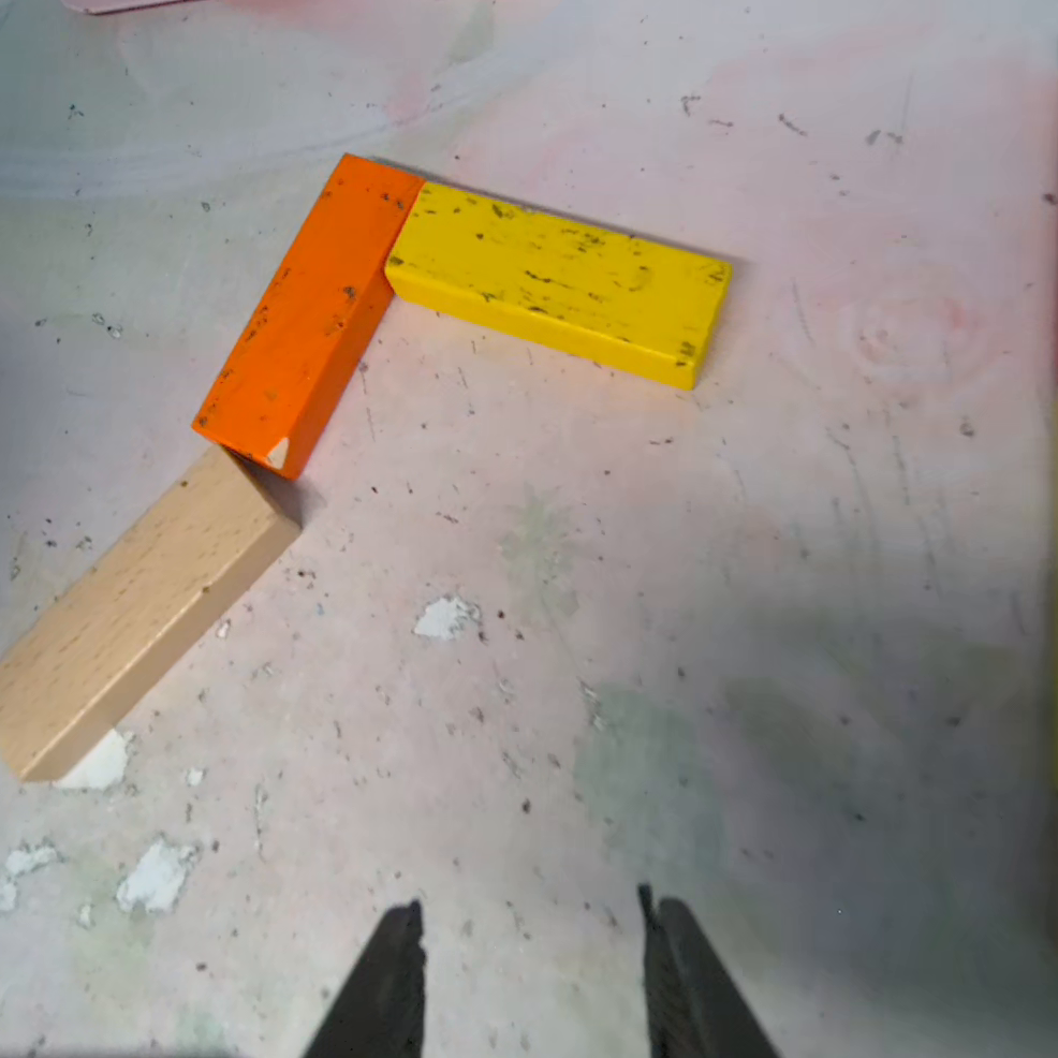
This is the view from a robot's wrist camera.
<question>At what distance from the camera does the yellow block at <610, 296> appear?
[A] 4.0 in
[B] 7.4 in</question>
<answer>B</answer>
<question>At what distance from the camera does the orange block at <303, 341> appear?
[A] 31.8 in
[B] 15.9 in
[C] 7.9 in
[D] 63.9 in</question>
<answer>C</answer>
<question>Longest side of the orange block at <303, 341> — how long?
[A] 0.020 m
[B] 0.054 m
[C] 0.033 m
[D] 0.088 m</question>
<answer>D</answer>
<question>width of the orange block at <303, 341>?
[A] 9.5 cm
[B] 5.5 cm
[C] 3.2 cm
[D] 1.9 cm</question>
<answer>C</answer>
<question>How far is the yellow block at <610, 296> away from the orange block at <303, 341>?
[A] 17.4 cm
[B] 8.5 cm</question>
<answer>B</answer>
